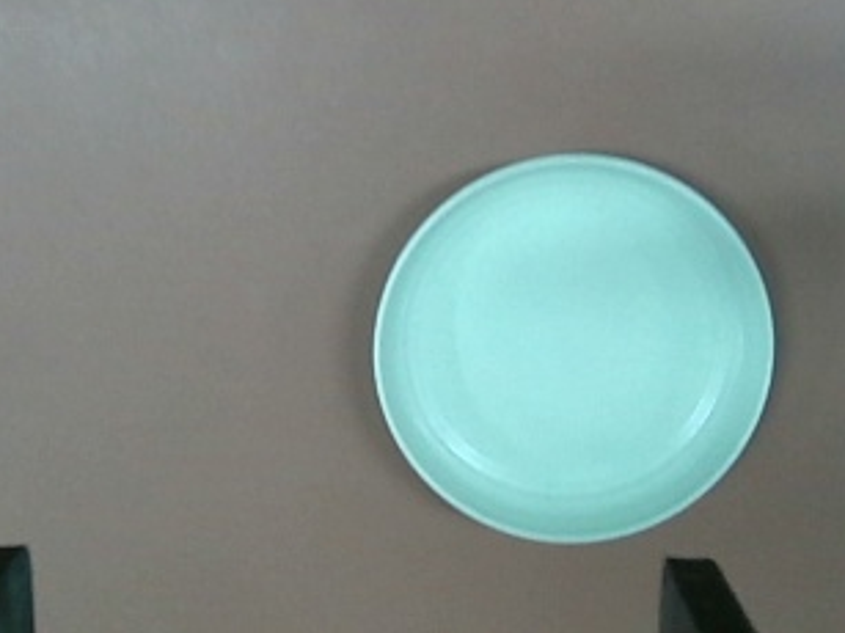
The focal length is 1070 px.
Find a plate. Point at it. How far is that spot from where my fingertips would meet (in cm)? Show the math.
Where the fingertips would meet: at (349, 610), depth ≈ 16.4 cm
Plate: at (576, 320), depth ≈ 55.5 cm
Forward = object depth − fingertip depth = 55.5 − 16.4 = 39.1 cm
Right of the fingertips ≈ 9.4 cm
Down from the fingertips ≈ -0.3 cm
Straight-line distance = √(forward² + right² + down²) = √(39.1² + 9.4² + (-0.3)²) = 40.2 cm
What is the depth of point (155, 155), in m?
0.554
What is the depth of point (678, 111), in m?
0.544
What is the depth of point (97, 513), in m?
0.583
